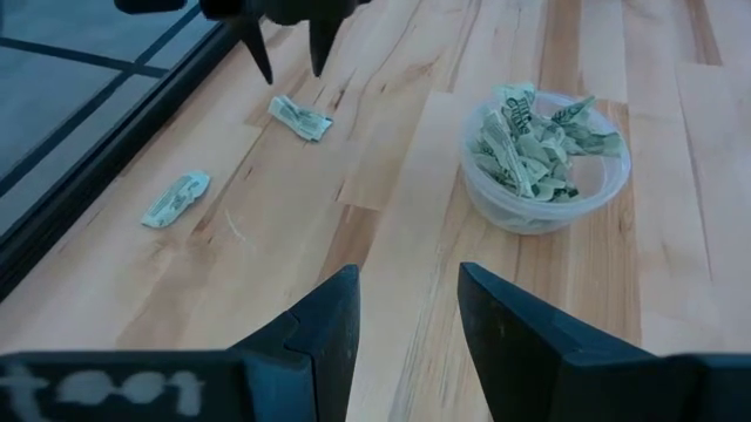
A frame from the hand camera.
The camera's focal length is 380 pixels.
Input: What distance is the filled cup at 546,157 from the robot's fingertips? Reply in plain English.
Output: From the end effector fingertips to the filled cup at 546,157 it is 0.161 meters.
